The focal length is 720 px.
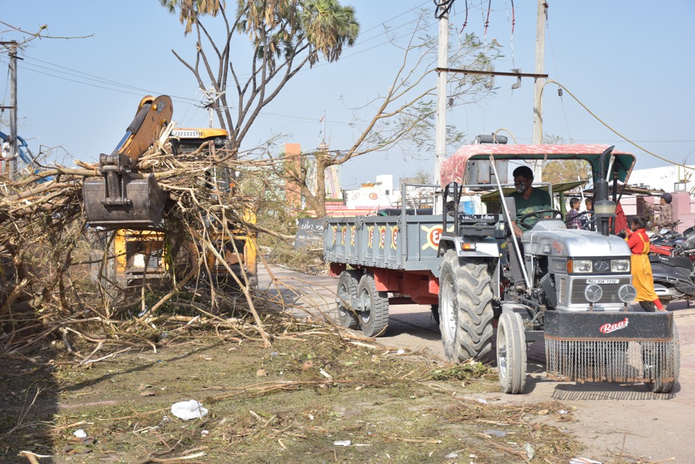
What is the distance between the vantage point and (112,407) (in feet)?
20.5

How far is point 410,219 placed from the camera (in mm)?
9086

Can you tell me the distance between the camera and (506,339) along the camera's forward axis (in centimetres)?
646

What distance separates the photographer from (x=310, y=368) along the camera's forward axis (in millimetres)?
7723

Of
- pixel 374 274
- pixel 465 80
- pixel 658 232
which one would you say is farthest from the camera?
pixel 465 80

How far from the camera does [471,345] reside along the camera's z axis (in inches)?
286

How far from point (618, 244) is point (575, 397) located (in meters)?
1.43

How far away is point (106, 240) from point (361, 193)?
33.3 meters

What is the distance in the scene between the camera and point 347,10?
93.2 feet

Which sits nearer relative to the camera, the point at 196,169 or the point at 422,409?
the point at 422,409

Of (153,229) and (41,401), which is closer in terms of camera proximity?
(41,401)

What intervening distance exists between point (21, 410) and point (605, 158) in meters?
5.94

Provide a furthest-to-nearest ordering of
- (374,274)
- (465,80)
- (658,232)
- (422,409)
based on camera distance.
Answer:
1. (465,80)
2. (658,232)
3. (374,274)
4. (422,409)

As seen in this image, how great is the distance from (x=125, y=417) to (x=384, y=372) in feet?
9.12

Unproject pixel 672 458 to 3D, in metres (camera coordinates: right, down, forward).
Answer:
(2.18, 1.52, 4.83)

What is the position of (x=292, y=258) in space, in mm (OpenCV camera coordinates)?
(-1813, 868, 23578)

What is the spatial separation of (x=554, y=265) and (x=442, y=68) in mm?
10989

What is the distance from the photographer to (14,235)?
870 cm

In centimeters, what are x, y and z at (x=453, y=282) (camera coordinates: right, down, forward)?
(113, 54, 764)

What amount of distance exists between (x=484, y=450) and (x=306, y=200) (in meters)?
7.44

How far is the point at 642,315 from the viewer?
6.08 m

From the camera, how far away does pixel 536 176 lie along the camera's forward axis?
14852 millimetres

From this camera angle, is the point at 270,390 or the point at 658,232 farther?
the point at 658,232
